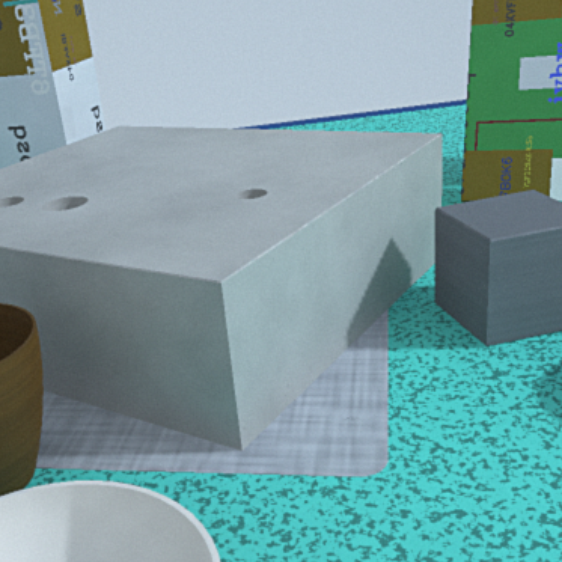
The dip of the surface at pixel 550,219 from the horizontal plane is 1°.
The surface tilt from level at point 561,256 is 90°.
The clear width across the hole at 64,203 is 0.8 inches.
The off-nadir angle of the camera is 67°.
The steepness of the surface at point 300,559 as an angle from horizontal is 0°.
